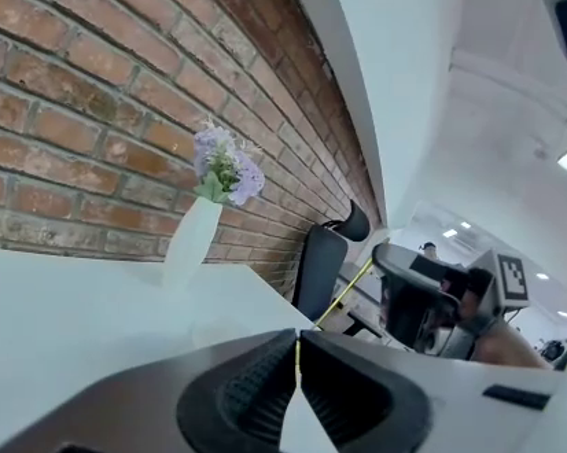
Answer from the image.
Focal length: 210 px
| sensor-to-pixel column 346, row 190 distance (centimetres) | 119.1 |
| camera-nearest of pixel column 452, row 253 and pixel column 424, row 117 | pixel column 424, row 117 |
| pixel column 468, row 155 distance to camera (centimetres) | 233.0 |
| camera-to-pixel column 397, row 52 distance (centimetres) | 52.8 |
| pixel column 194, row 253 depth (centimetres) | 40.1 |
| pixel column 313, row 317 observed depth (centimetres) | 107.8 |
